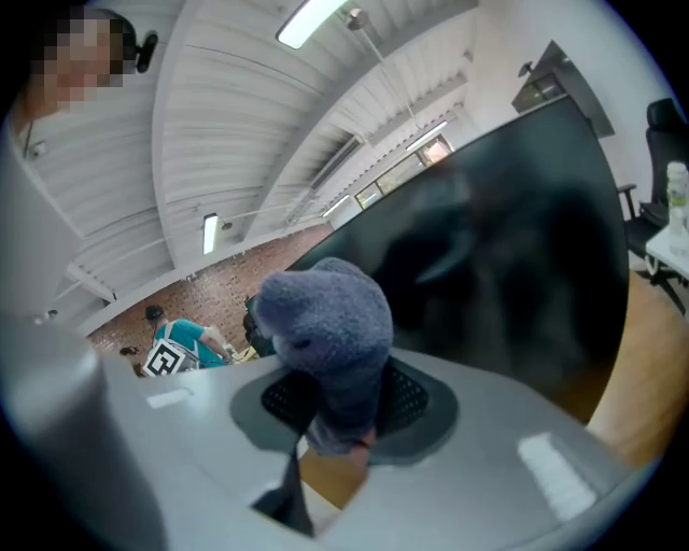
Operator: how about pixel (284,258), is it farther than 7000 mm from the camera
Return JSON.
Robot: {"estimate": false}
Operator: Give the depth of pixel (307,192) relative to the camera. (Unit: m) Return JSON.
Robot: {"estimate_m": 3.691}
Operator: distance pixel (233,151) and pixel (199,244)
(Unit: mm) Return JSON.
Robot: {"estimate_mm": 1990}
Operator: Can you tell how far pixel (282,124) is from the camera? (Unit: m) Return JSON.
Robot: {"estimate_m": 1.491}
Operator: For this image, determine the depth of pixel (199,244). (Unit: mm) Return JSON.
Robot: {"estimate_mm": 2431}
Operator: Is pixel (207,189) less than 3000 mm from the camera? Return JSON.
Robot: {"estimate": true}
